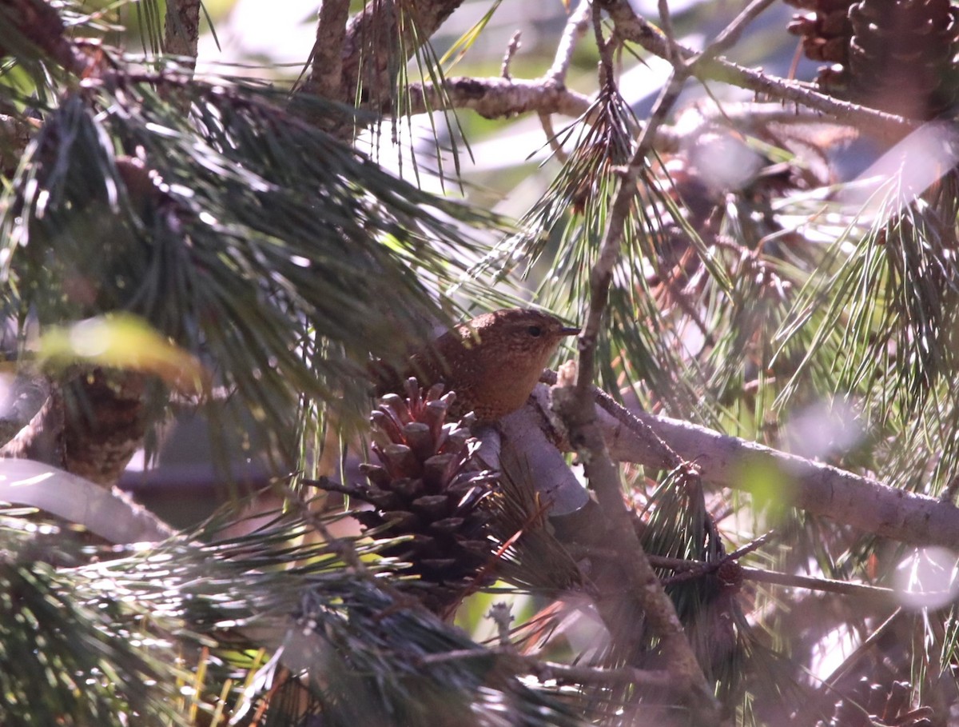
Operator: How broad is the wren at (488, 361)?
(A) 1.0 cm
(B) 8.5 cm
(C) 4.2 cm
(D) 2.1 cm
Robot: C
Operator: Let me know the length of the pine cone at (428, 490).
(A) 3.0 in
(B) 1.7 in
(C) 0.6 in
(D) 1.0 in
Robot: A
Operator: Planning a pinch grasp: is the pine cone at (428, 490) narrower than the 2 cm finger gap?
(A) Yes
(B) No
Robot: B
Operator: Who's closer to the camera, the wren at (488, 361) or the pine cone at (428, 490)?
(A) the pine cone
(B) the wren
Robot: A
